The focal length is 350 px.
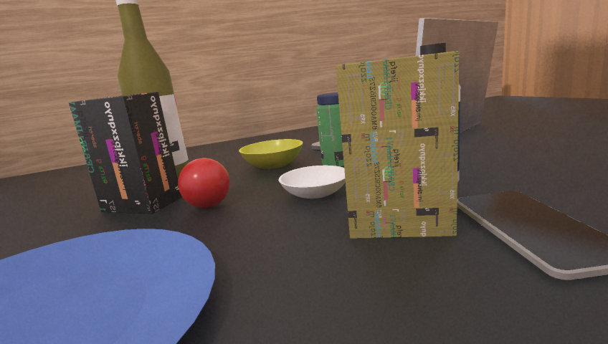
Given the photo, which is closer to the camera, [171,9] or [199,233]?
[199,233]

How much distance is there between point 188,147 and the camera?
92.3 centimetres

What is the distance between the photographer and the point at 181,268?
296mm

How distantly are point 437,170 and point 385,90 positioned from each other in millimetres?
84

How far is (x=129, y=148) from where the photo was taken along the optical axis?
1.461 ft

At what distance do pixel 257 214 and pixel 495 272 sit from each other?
0.260 metres

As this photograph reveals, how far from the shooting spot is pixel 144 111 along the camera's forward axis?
45.5 cm

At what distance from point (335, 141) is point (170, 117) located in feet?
0.867

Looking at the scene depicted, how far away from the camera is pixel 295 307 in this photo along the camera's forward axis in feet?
0.816

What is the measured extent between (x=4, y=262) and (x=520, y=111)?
3.446ft

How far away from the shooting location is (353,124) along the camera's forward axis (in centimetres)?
30.5

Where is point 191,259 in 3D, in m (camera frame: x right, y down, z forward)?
(-0.099, 0.077, 0.304)

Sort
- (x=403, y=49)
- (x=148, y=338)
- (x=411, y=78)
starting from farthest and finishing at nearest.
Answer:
(x=403, y=49)
(x=411, y=78)
(x=148, y=338)

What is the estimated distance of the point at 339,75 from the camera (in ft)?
0.967

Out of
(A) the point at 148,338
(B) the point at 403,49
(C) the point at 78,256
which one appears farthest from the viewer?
(B) the point at 403,49

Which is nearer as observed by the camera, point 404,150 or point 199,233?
point 404,150

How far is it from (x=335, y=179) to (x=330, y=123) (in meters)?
0.107

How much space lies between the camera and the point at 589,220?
32.2 cm

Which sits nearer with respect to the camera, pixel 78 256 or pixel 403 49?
pixel 78 256

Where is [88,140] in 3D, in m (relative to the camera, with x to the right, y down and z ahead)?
(-0.289, -0.042, 0.464)

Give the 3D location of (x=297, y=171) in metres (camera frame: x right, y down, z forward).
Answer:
(-0.010, -0.001, 0.505)

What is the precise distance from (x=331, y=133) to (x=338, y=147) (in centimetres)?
2.6

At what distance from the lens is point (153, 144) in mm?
470
